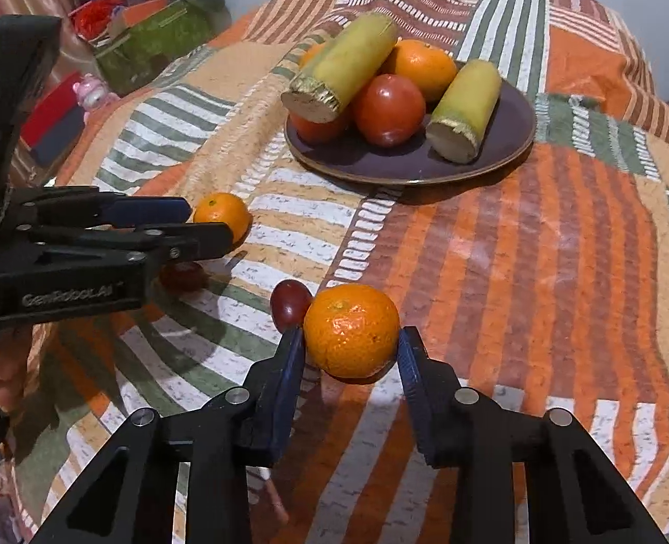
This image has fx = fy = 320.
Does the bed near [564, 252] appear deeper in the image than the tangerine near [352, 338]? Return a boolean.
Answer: True
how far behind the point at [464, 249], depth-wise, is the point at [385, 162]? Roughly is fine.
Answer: About 5 cm.
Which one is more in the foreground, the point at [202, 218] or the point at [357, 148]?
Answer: The point at [202, 218].
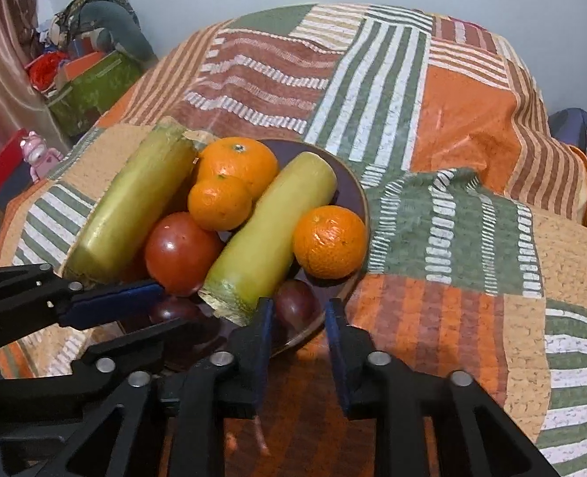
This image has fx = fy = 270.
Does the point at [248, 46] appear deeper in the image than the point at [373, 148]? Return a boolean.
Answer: True
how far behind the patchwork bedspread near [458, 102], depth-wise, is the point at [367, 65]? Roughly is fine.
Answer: About 5 cm.
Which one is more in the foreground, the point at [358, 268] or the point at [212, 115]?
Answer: The point at [358, 268].
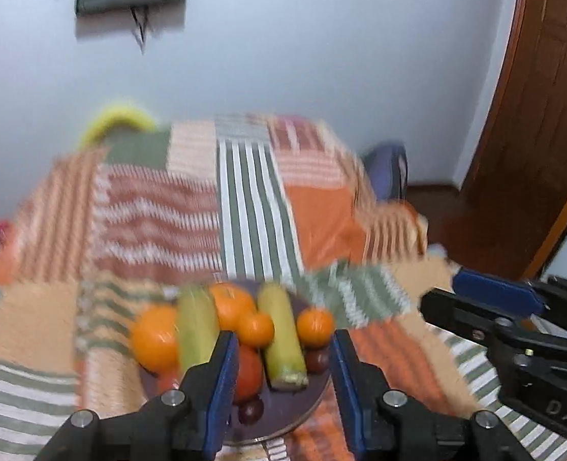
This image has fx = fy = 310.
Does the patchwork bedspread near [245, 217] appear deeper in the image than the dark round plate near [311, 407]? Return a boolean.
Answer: True
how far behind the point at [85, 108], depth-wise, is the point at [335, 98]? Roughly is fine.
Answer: About 41 cm.
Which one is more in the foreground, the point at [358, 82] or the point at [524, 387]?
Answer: The point at [524, 387].
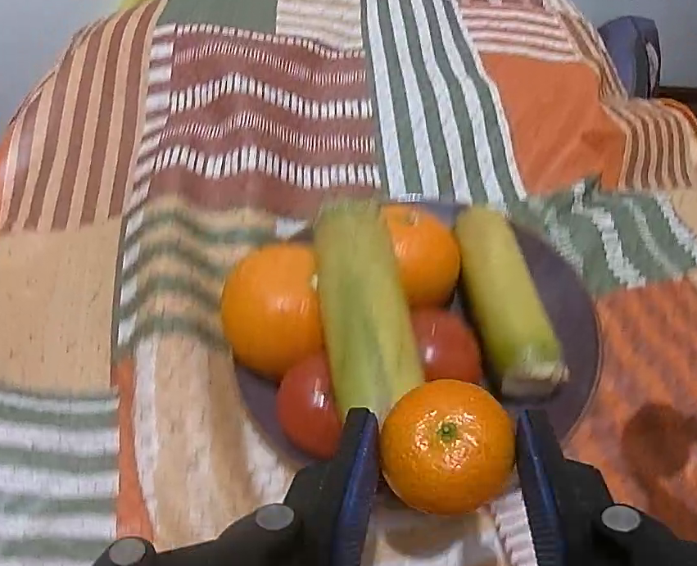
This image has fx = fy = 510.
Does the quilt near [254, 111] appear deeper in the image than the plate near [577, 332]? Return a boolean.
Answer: True
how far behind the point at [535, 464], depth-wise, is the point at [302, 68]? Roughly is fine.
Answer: About 30 cm.
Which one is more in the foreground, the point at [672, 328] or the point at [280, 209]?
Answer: The point at [672, 328].
